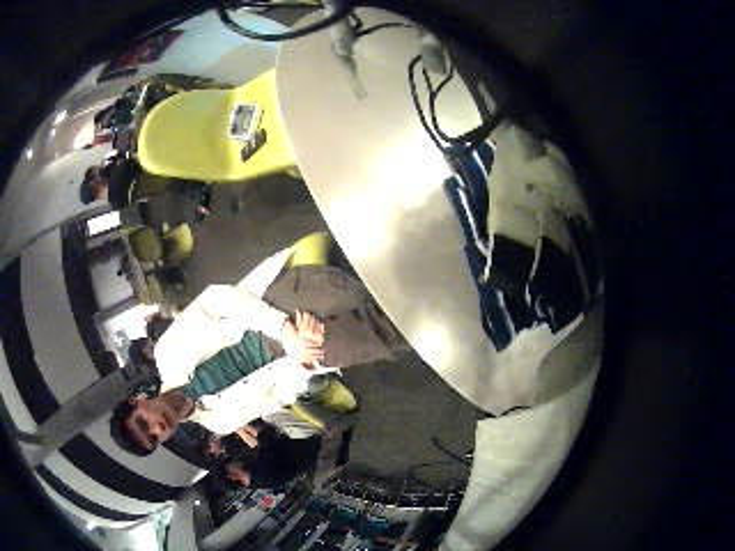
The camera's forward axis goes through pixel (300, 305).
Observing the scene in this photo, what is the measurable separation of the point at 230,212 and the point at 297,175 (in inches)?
29.75

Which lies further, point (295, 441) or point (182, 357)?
point (295, 441)

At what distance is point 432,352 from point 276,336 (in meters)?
0.416

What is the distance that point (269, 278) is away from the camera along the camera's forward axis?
594 mm

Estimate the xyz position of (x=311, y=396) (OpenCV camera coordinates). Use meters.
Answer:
(0.096, 0.700, 1.233)

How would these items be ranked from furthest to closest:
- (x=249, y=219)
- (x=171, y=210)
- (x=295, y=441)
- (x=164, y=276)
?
(x=164, y=276) → (x=171, y=210) → (x=249, y=219) → (x=295, y=441)

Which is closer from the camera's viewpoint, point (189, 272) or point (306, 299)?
point (306, 299)

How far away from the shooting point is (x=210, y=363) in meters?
0.527

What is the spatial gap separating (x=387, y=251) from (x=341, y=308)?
12.05 inches

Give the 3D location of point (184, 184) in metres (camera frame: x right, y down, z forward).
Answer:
(-1.187, -1.264, 1.342)

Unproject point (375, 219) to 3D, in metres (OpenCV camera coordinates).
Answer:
(0.080, -0.090, 0.158)

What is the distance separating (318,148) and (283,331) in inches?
17.19

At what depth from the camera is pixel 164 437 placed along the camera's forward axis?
1.155 ft

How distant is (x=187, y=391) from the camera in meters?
0.494

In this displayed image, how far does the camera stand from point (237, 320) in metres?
0.563

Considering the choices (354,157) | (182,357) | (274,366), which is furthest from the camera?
(274,366)

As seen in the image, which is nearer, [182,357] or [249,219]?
[182,357]

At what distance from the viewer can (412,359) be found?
95.7 cm

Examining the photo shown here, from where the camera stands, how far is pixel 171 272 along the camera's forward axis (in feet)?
8.152

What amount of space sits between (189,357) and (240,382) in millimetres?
189

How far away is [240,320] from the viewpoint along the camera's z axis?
55.8 cm

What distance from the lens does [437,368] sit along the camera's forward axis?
174 millimetres

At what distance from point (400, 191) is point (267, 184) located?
1.197 m
